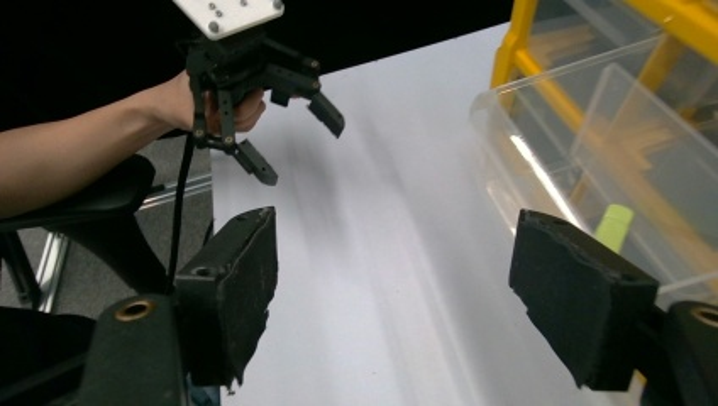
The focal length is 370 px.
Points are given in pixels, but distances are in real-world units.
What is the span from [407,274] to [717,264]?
8.43 inches

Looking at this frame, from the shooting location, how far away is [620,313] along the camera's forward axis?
0.220ft

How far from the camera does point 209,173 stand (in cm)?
130.9

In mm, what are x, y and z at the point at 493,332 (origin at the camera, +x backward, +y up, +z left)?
(-309, -109, -114)

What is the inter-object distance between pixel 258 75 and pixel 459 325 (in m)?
0.277

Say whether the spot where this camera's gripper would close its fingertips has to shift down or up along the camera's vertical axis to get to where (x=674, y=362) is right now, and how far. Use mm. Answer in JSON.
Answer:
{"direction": "down", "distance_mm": 19}

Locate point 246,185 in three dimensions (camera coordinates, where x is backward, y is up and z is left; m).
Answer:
(-0.438, 0.021, 0.133)

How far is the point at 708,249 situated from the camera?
0.668ft

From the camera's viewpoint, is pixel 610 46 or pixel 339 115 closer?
pixel 610 46

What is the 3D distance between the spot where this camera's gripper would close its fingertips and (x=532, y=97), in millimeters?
142

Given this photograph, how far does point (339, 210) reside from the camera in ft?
1.315

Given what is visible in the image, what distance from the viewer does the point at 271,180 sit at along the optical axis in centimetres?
29.2

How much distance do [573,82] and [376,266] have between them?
22.6cm

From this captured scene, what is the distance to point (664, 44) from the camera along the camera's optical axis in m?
0.193

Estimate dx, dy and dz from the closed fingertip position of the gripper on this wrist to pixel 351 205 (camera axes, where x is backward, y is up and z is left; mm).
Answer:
(-290, 4, 17)

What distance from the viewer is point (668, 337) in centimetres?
6.2

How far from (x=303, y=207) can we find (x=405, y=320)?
165 mm

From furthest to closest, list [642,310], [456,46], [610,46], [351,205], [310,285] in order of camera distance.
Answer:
[456,46] → [351,205] → [310,285] → [610,46] → [642,310]

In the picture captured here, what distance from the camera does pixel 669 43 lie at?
0.629 ft

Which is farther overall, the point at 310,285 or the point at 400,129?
the point at 400,129

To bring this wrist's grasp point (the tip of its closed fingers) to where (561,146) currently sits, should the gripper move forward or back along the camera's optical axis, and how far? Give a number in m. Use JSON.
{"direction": "forward", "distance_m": 0.139}

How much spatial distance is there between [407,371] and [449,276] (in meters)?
0.093

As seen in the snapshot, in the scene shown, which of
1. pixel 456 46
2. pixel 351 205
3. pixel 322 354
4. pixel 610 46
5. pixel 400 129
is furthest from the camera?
pixel 456 46

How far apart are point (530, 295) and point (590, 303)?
21mm

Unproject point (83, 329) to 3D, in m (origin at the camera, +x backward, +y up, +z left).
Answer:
(-0.399, -0.138, 0.300)

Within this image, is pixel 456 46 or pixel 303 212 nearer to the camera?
pixel 303 212

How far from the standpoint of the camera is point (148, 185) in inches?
17.29
